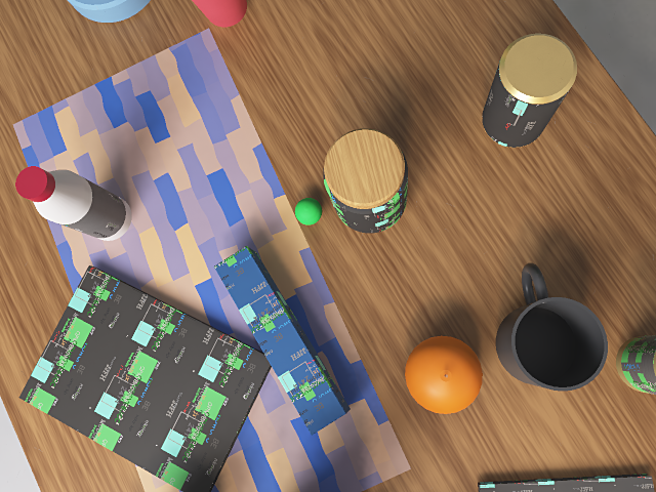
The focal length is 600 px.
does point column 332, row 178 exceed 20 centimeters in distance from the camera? Yep.
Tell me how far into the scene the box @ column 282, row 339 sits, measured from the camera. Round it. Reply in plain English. In camera coordinates, the box @ column 282, row 339 has a depth of 58 centimeters.
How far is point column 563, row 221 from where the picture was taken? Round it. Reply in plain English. The distance from the camera to point column 563, row 221 comes out to 61 centimeters.
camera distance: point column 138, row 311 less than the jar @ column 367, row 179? Nope.
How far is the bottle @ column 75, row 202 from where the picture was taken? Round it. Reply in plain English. The bottle @ column 75, row 202 lies at roughly 56 centimeters from the camera.
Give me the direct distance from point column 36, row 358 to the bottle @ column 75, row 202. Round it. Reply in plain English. As the crow flies, point column 36, row 358 to the bottle @ column 75, row 202 is 21 centimeters.
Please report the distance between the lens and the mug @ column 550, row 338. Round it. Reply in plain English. The range from the camera to the mug @ column 550, row 338 is 59 centimeters.
